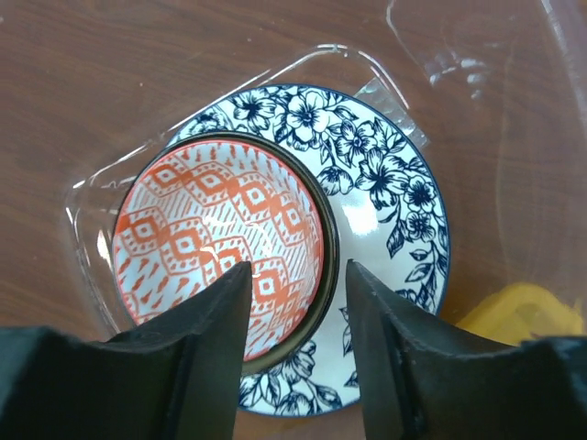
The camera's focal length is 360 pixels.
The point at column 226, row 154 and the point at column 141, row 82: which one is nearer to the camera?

the point at column 226, row 154

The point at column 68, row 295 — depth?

35.8 centimetres

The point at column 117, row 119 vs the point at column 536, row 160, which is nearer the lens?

the point at column 536, row 160

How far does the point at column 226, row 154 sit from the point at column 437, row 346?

15.8 centimetres

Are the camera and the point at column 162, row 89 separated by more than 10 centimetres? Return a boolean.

true

